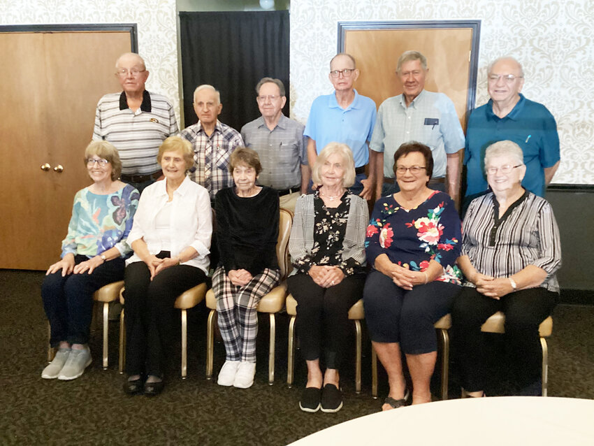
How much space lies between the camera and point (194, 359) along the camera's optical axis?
2752 mm

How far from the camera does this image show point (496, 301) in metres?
2.26

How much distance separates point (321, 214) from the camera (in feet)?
8.38

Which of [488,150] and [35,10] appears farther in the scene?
[35,10]

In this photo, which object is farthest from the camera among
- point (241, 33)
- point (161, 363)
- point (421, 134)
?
point (241, 33)

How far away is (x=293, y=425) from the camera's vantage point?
212 cm

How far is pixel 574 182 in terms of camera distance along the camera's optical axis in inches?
137

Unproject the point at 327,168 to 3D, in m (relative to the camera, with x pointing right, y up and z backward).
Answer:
(0.16, 0.28, -2.53)

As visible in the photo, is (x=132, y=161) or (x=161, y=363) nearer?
(x=161, y=363)

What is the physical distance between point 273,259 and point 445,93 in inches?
68.2

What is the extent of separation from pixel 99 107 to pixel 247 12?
51.7 inches

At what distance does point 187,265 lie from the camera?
261 centimetres

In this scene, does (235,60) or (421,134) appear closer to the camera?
(421,134)

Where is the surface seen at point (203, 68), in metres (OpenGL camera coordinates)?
(-0.72, 1.19, -3.78)

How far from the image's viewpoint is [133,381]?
93.8 inches

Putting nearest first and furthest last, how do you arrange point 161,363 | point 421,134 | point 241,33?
point 161,363 < point 421,134 < point 241,33

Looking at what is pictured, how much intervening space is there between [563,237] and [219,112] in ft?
8.40

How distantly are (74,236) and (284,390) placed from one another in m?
1.44

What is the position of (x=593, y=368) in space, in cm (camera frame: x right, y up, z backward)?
(158, -77, -262)

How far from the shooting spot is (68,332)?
2.60 meters

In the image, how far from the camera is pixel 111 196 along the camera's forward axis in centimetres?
278

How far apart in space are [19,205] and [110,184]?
191cm

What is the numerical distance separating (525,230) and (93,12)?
137 inches
